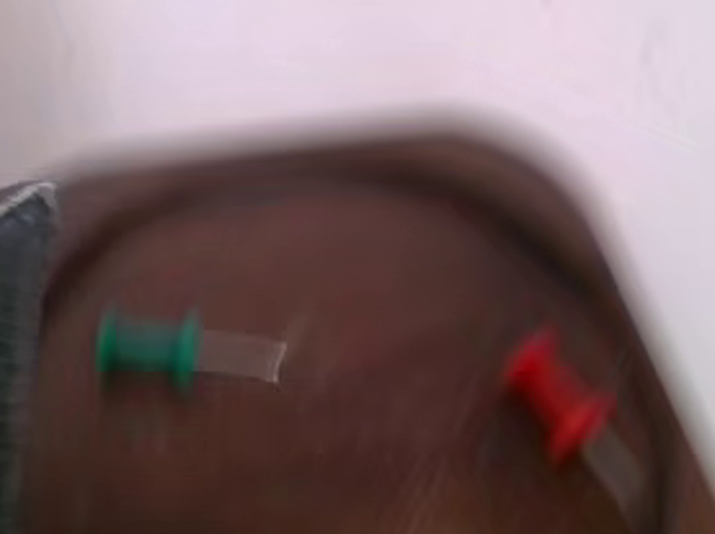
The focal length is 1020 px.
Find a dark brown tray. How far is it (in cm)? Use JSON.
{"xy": [192, 527], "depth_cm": 12.0}
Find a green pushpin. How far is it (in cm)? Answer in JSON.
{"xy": [145, 346], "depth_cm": 13.3}
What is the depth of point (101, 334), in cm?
13.4
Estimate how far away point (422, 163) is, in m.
0.155
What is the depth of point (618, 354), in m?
0.138
